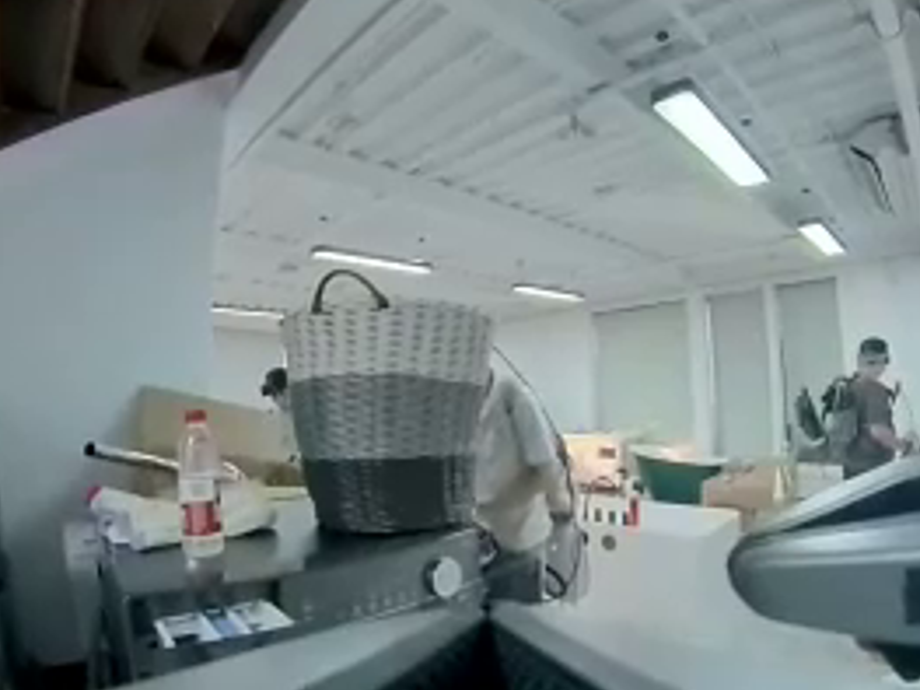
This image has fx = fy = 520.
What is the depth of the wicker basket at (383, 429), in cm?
97.8
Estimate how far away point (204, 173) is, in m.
2.02
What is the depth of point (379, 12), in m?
1.61
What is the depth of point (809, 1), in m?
1.64
